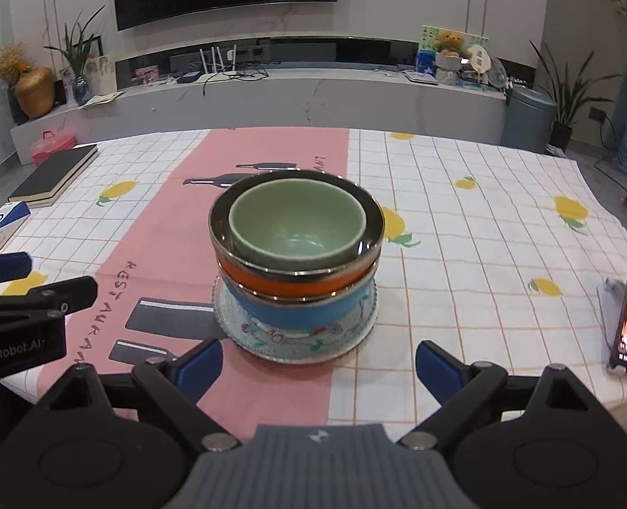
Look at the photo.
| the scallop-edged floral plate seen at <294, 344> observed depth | 27cm |
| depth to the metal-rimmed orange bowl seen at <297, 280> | 21cm |
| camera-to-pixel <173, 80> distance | 161cm |
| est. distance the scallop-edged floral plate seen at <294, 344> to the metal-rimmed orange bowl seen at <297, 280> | 9cm |
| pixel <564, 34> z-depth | 126cm |
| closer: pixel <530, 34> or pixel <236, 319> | pixel <236, 319> |
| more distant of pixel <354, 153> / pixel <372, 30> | pixel <372, 30> |
